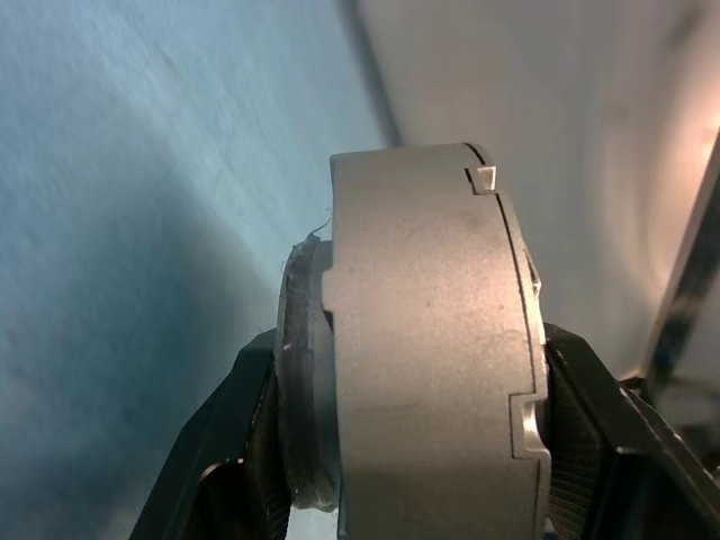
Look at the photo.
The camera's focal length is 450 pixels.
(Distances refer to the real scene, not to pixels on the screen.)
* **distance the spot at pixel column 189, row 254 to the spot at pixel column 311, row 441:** 8.6 cm
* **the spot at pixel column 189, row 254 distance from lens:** 13.9 cm
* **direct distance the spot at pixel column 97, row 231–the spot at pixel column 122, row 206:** 1.2 cm
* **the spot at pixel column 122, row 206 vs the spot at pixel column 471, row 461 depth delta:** 5.1 cm
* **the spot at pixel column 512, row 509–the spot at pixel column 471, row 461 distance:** 1.0 cm
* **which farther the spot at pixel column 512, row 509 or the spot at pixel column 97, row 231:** The spot at pixel column 97, row 231
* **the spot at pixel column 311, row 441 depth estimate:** 7.4 cm
